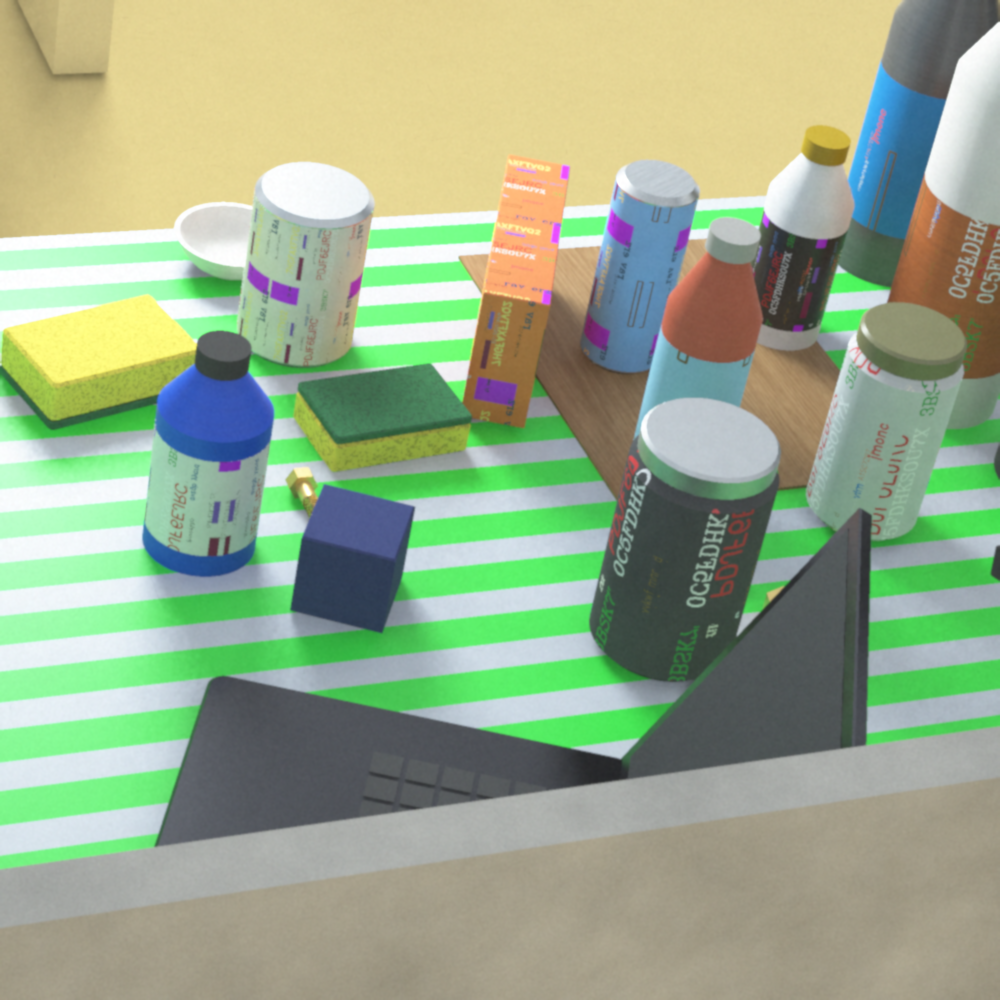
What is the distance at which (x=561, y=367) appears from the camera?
1797mm

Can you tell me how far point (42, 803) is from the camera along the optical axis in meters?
1.41

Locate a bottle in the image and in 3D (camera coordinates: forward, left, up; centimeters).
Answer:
(802, 240), at (180.8, -19.6, 16.8)

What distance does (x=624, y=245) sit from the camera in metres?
1.75

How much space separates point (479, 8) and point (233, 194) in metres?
0.62

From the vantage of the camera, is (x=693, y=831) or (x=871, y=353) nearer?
(x=693, y=831)

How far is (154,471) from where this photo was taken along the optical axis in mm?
1548

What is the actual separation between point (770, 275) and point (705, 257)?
0.717 ft

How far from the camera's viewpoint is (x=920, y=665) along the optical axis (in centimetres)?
161.5

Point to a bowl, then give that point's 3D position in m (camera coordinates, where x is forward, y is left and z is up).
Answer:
(216, 238), at (1.845, 0.188, 0.173)

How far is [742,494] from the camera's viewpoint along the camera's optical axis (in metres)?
1.49

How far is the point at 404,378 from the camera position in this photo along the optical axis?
1.71 m

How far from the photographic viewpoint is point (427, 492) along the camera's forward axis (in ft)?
5.48

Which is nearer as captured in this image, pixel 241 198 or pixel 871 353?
pixel 871 353

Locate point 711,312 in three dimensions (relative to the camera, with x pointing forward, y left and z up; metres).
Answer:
(1.618, -0.123, 0.109)

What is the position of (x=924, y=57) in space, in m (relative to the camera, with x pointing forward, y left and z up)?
(1.851, -0.282, 0.294)

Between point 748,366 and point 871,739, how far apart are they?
241 millimetres

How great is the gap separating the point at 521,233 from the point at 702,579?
32.4 centimetres

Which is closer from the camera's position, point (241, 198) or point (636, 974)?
point (636, 974)
